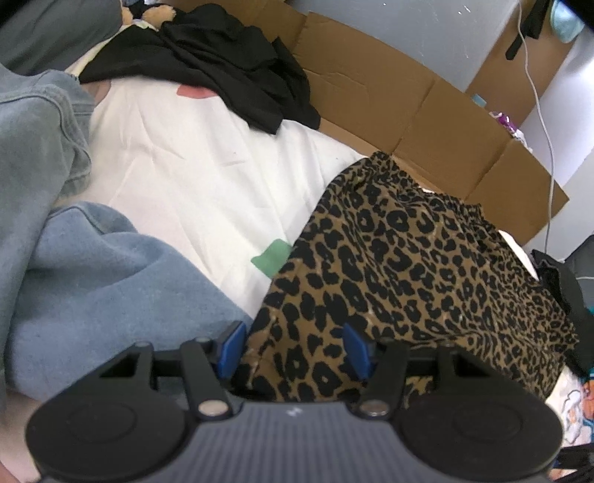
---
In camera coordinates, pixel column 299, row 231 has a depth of 26.2 centimetres.
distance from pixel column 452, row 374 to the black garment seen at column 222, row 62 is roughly 44.5 centimetres
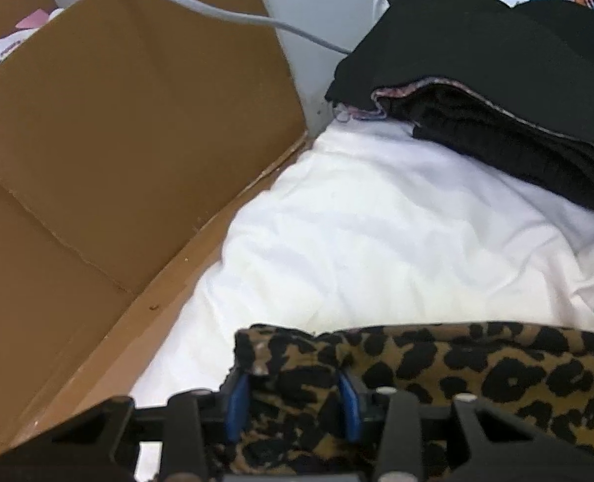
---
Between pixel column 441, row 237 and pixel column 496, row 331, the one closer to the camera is pixel column 496, row 331.
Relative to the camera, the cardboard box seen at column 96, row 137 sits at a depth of 21.7 centimetres.
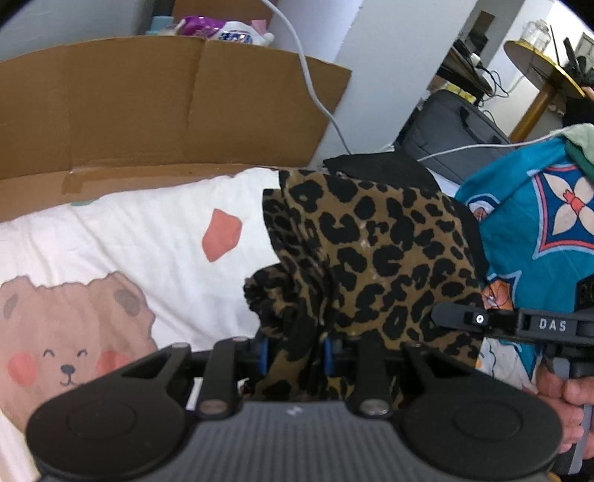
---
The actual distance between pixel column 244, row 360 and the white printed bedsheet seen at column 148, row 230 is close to 26.1 centimetres.
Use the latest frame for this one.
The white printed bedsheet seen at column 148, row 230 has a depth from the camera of 29.4 centimetres.
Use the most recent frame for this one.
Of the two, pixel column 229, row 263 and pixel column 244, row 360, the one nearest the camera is pixel column 244, row 360.
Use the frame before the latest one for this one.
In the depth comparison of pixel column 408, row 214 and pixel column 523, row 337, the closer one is pixel column 523, row 337.
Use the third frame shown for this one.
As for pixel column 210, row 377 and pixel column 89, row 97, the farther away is pixel column 89, row 97.
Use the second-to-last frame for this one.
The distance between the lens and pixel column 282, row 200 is 25.5 centimetres.
